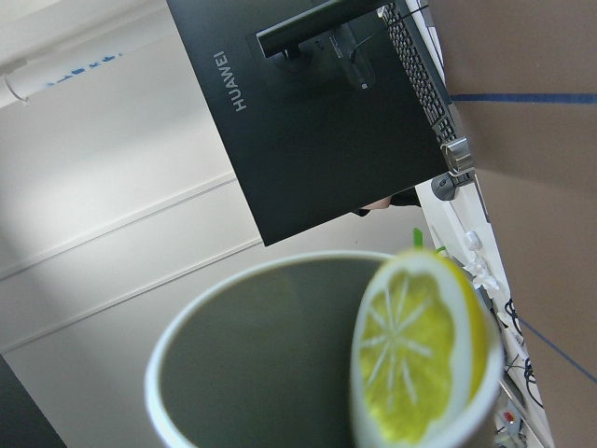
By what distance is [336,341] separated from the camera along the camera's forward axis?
6.01 inches

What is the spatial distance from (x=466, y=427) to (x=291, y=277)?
0.218 feet

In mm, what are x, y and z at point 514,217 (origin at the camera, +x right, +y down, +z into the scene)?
(305, -8, 613)

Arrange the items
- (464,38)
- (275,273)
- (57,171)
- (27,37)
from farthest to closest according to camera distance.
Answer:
(57,171) → (27,37) → (464,38) → (275,273)

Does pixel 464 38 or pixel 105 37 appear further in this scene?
pixel 105 37

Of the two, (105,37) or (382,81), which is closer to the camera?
(382,81)

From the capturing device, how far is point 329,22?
632 mm

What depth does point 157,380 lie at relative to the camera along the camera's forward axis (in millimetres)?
115

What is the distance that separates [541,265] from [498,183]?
12.8 centimetres

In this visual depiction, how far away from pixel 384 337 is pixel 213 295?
0.188 feet

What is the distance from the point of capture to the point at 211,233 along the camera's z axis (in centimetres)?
265.9

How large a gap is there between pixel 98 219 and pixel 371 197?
7.641 feet

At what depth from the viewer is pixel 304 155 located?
0.68 metres

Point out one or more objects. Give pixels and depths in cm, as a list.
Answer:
- bright yellow cut lemon (420,350): 13.2 cm
- black monitor (317,122): 68.9 cm

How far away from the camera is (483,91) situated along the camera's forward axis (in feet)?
1.81

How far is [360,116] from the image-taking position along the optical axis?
691 millimetres

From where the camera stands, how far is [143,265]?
2671 millimetres

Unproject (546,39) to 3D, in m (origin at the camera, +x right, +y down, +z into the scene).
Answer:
(0.232, -0.172, 0.405)
